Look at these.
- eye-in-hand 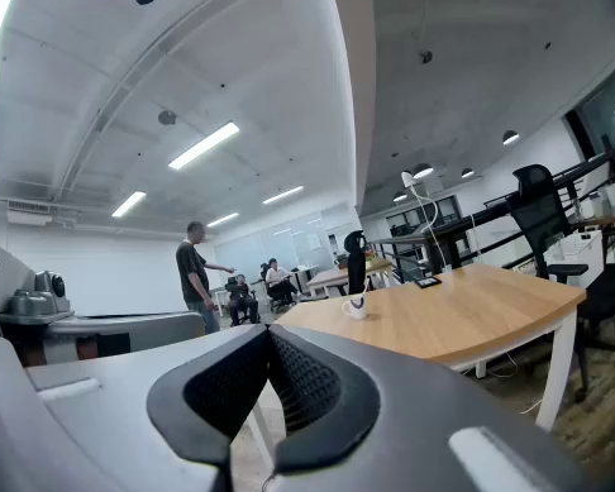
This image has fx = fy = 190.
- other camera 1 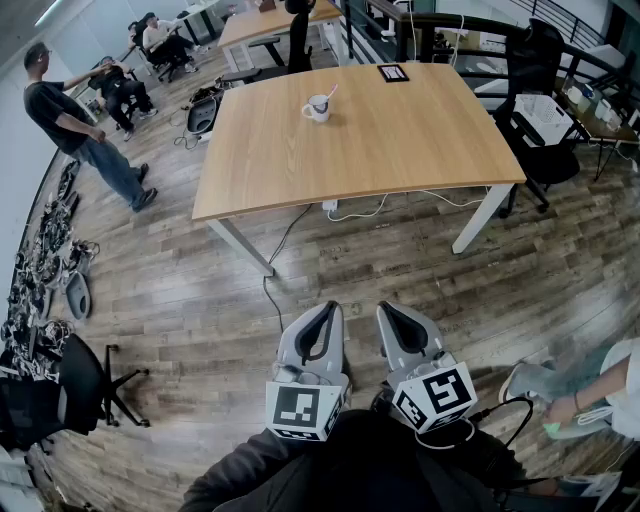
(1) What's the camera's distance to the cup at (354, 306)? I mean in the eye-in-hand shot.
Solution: 80 centimetres
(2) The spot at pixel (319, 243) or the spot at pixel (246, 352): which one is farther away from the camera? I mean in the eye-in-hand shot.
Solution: the spot at pixel (319, 243)
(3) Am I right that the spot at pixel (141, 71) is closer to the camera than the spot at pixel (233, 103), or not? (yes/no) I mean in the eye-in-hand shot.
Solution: yes
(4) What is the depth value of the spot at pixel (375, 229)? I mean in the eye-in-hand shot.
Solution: 625 centimetres
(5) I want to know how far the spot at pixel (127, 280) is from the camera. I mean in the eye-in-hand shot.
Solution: 351 centimetres
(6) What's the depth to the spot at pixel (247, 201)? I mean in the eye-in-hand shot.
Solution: 566 centimetres
